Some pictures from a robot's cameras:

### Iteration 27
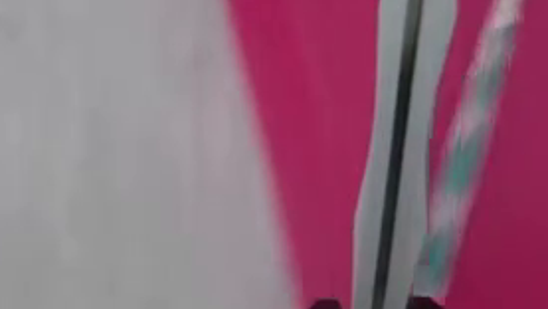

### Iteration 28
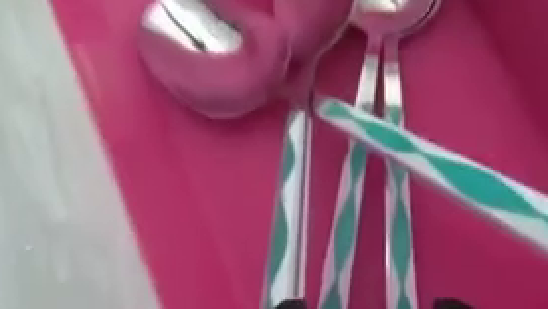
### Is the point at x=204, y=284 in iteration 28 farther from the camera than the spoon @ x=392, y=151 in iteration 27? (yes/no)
yes


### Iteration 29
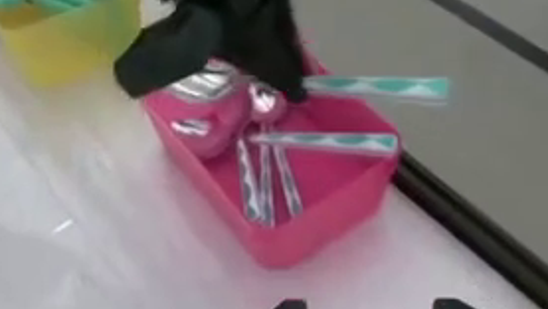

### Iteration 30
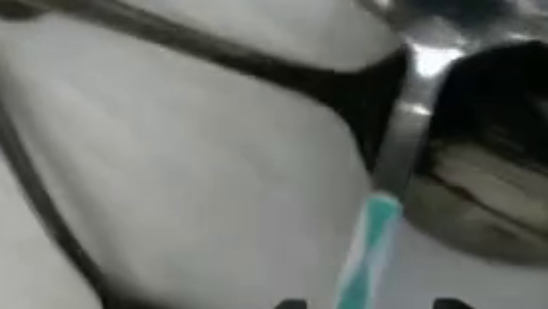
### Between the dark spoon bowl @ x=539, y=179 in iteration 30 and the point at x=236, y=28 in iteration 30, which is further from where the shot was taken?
the point at x=236, y=28 in iteration 30

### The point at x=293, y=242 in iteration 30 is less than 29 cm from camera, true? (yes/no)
yes


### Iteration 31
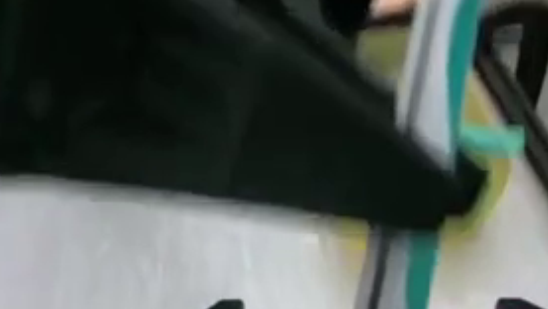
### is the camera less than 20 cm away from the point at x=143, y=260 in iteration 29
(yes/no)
no

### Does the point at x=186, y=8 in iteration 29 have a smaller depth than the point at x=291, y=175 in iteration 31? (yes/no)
no

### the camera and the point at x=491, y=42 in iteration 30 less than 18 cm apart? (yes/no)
yes

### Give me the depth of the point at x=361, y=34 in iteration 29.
195.4 cm

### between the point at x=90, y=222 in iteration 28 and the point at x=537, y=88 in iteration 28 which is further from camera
the point at x=90, y=222 in iteration 28

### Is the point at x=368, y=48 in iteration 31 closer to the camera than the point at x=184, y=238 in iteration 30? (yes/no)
no

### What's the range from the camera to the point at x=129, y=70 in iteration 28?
21.3 cm

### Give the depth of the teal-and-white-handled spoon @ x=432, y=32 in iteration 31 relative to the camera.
10.0 cm

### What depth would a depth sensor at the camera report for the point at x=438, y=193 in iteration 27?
19.1 cm

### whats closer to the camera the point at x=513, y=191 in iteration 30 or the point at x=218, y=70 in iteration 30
the point at x=513, y=191 in iteration 30

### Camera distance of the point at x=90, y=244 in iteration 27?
22.5 cm

